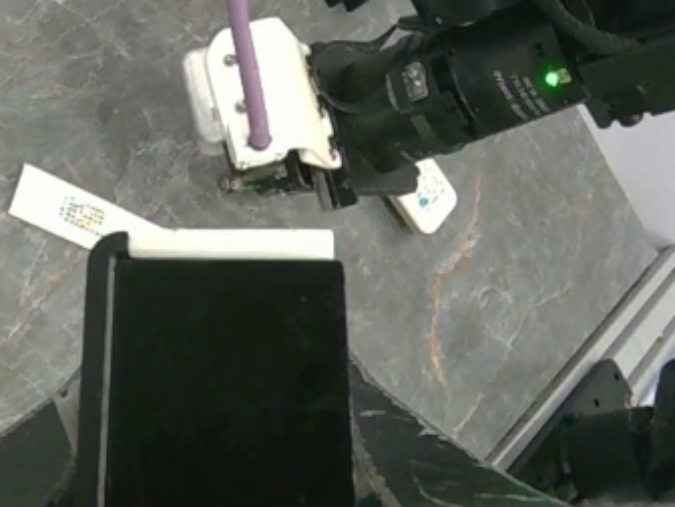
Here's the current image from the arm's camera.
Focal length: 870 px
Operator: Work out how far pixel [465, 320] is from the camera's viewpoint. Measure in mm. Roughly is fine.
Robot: 613mm
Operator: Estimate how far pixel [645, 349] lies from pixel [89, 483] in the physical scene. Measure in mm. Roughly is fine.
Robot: 737mm
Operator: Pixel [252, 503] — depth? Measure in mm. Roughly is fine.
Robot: 70mm
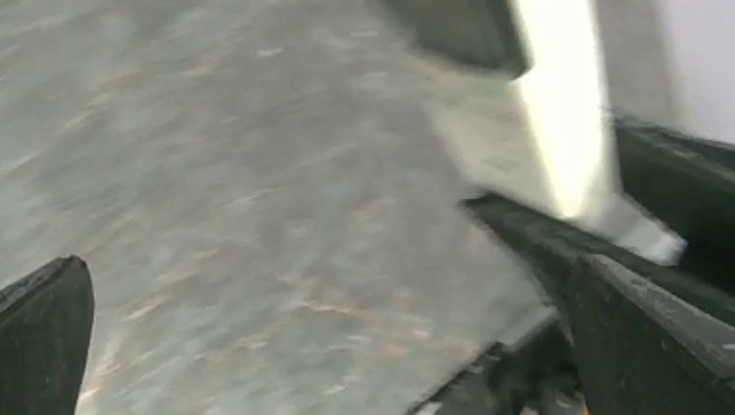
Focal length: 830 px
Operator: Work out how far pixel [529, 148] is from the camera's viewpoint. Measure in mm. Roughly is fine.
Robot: 164mm
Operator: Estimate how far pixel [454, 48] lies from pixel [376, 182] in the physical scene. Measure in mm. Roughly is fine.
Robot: 337mm
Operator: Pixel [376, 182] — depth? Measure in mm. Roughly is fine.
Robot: 475mm
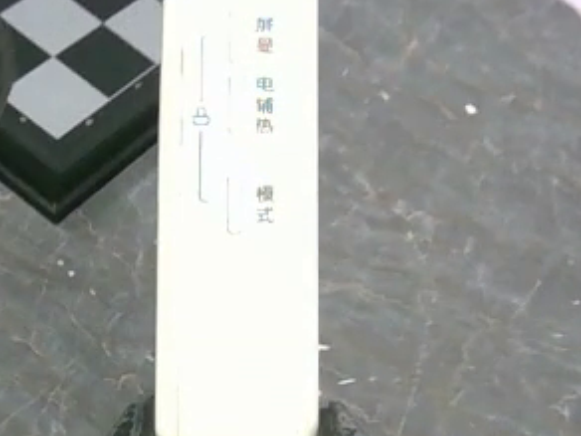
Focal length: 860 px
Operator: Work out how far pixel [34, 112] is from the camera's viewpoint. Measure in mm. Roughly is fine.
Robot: 392mm
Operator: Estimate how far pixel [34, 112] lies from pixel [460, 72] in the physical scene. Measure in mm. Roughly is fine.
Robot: 274mm
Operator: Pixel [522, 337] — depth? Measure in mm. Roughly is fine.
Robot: 441mm
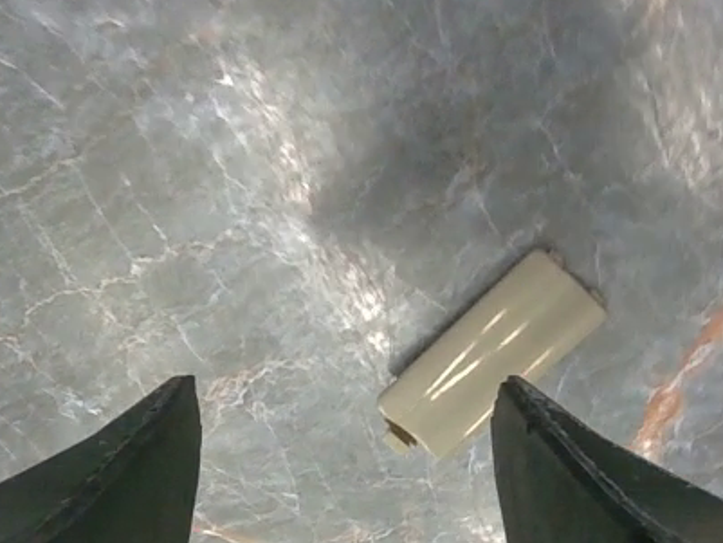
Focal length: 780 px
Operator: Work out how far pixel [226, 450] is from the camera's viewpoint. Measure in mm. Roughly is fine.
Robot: 219mm
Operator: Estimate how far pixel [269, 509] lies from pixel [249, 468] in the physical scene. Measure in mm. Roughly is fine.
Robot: 15mm
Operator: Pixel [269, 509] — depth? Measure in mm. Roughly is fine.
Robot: 224mm
